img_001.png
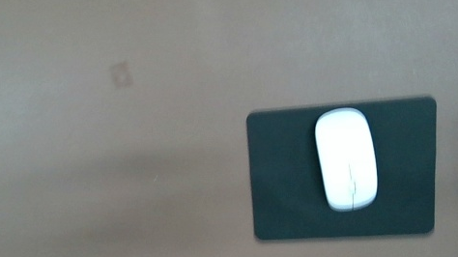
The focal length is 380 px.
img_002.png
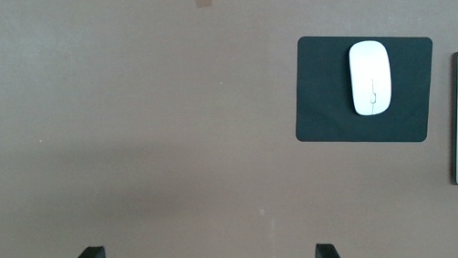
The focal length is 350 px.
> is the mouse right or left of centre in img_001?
right
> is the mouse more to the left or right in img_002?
right
